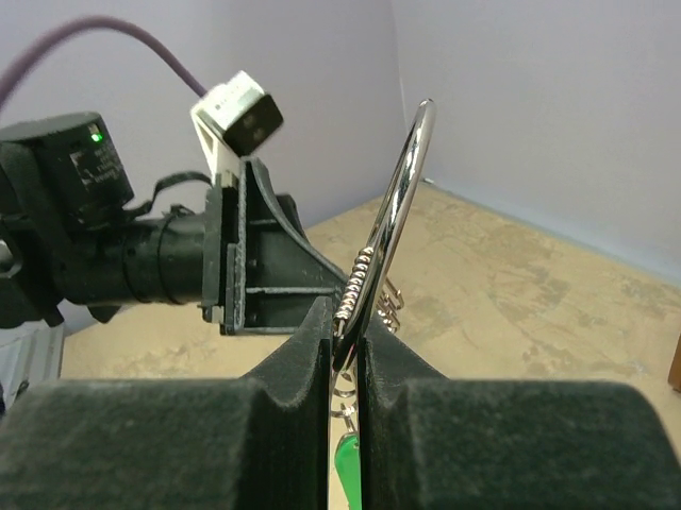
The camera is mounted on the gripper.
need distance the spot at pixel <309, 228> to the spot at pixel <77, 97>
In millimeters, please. In the real scene, the spot at pixel <309, 228> and the spot at pixel <77, 97> are separated by 422 millimeters, point to point.
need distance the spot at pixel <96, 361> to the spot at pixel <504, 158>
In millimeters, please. In the real scene, the spot at pixel <96, 361> and the spot at pixel <504, 158> are separated by 709 millimeters, point to point.
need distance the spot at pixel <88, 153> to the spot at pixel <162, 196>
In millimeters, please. In the real scene, the spot at pixel <88, 153> and the spot at pixel <162, 196> are separated by 513 millimeters, point to point.
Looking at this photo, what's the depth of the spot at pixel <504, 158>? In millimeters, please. The spot at pixel <504, 158> is at a depth of 691 millimeters.
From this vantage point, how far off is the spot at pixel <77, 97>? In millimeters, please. From the viewpoint of this photo, the spot at pixel <77, 97> is 597 millimeters away.
